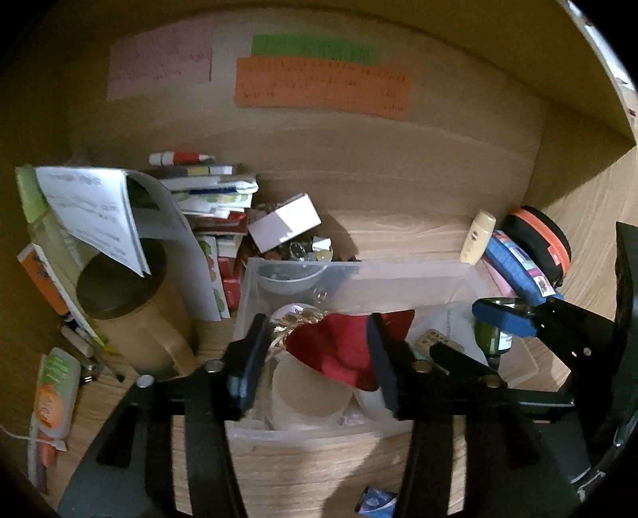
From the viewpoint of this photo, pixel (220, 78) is 0.194 m away.
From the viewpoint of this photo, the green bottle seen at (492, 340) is 0.164 m away.
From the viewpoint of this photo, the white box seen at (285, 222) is 0.238 m away.
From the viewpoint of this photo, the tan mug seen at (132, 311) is 0.124 m away.
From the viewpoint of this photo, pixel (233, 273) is 0.231 m away.
